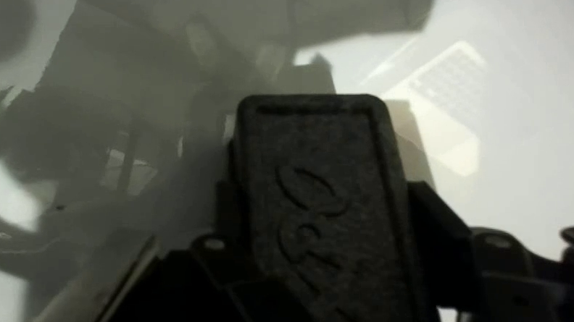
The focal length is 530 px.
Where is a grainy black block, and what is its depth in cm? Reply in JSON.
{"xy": [317, 170], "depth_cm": 15.6}
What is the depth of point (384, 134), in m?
0.17
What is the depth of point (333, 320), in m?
0.13
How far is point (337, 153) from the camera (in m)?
0.16
